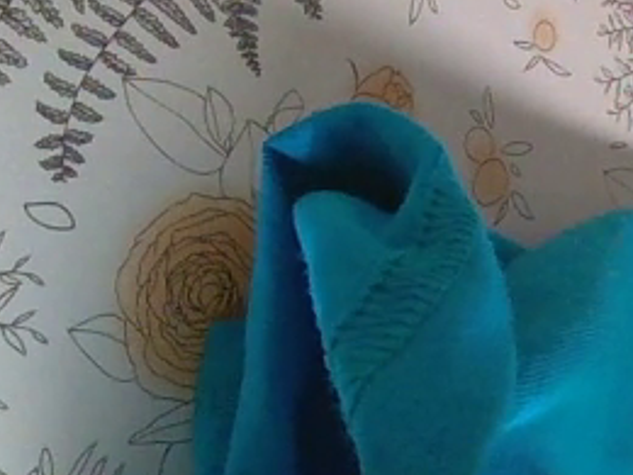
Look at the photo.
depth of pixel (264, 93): 0.193 m.
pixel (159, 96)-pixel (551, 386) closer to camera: Pixel (159, 96).
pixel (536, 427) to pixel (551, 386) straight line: 0.012 m.
